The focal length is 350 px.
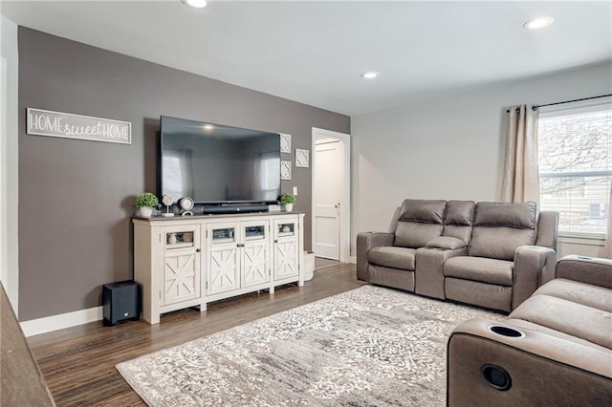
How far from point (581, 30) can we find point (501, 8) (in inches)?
35.7

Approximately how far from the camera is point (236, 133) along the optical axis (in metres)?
3.91

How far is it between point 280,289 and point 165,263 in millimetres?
1533

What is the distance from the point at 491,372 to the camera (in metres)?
1.05

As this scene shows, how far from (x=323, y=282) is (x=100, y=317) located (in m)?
2.50

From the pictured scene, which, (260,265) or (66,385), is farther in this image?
(260,265)

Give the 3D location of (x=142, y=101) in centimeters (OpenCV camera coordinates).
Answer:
(-160, -100, 339)

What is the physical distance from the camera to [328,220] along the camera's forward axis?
603cm

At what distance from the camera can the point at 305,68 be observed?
11.8ft

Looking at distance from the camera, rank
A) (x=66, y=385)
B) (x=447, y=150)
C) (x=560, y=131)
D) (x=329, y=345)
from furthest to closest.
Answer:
(x=447, y=150)
(x=560, y=131)
(x=329, y=345)
(x=66, y=385)

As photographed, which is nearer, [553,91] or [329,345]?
[329,345]

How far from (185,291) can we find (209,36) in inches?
89.7

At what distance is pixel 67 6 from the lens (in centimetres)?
244

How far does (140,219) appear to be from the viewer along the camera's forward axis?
317cm

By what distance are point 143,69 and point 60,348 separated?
254 centimetres

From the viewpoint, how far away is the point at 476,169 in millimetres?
4473

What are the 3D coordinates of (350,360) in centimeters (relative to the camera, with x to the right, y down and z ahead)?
(29, 104, 229)

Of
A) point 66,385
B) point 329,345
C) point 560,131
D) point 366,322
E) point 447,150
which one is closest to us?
point 66,385

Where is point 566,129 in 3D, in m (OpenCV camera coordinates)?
(2.88, -0.82, 3.82)

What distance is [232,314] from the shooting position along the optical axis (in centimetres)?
325

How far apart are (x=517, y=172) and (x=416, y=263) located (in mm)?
1619

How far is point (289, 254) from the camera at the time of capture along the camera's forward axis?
420 centimetres
